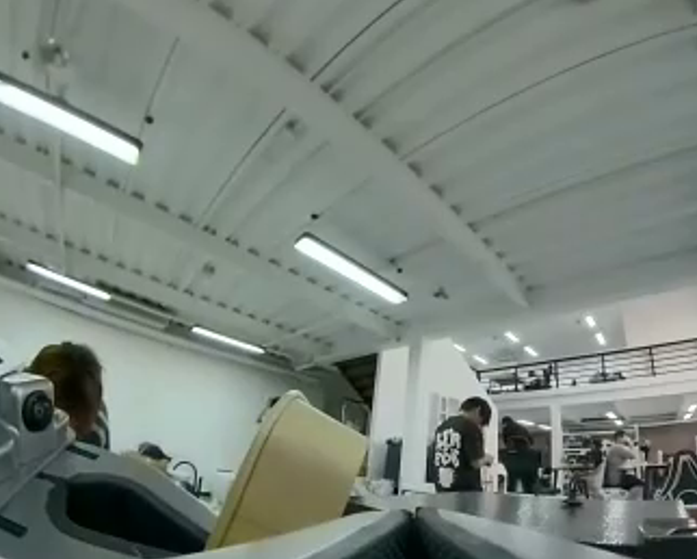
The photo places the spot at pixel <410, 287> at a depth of 3.77 m.
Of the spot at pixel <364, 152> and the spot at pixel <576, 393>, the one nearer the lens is the spot at pixel <364, 152>.
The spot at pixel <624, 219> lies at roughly 2.18 m from the camera.
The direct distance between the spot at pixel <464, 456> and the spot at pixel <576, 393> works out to 2.91 m.
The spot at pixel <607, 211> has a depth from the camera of 2.17 m.
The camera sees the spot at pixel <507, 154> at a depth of 2.04 m.
